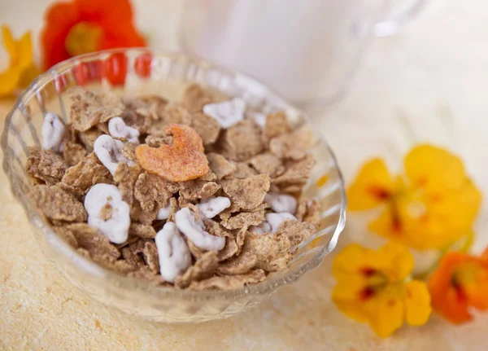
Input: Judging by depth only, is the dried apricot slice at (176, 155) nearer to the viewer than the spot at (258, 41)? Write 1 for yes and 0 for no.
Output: 1
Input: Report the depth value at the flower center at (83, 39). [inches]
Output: 13.9 in
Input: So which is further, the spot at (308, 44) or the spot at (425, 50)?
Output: The spot at (425, 50)
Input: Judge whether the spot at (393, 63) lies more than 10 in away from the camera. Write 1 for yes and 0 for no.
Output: 1
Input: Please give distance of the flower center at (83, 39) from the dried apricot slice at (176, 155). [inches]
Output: 4.1 in
